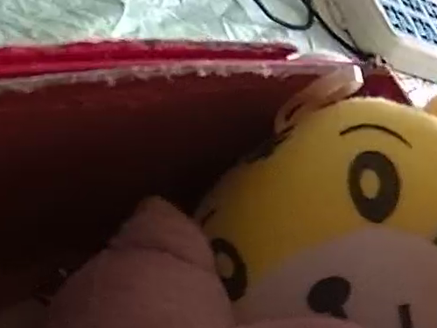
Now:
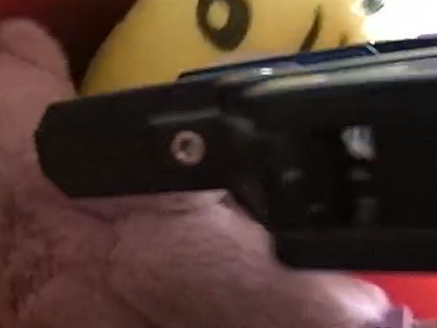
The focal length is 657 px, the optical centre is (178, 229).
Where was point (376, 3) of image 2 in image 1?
out of view
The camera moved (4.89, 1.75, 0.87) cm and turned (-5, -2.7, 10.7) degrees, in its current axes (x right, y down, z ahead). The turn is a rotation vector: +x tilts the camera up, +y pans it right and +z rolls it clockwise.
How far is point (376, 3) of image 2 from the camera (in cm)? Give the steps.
Same point in image 1: out of view, so can't triangulate
Depth by eye ~ 17.2 cm
